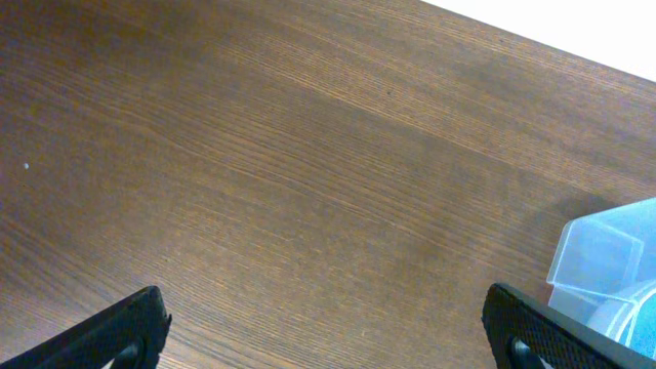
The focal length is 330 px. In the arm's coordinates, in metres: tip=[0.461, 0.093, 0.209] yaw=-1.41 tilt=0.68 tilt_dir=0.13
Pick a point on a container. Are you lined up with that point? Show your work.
Container: pixel (602, 272)
Going straight down, the gripper lands at: (321, 275)
Error right in the picture ≈ 0.259 m
Error up in the picture ≈ 0.005 m
Picture right, in the arm's axes = (cos(yaw), sin(yaw)) = (cos(-1.41), sin(-1.41)) = (0.160, -0.987)
Picture up, in the arm's axes = (-sin(yaw), cos(yaw)) = (0.987, 0.160)
Move = error right × picture right + error up × picture up = 0.259 × (0.160, -0.987) + 0.005 × (0.987, 0.160) = (0.046, -0.255) m
Target = tip + move = (0.461, 0.093) + (0.046, -0.255) = (0.507, -0.162) m
Length of the move = √(0.046² + (-0.255)²) = 0.259 m
Lined up (within 0.02 m)? 0.259 ≥ 0.02, so no
